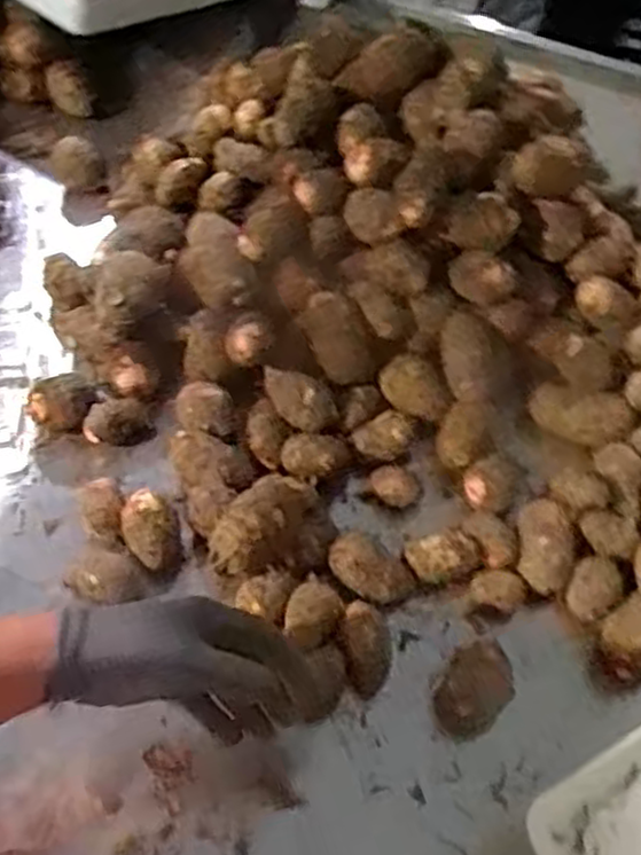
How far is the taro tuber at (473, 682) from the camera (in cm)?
61.7
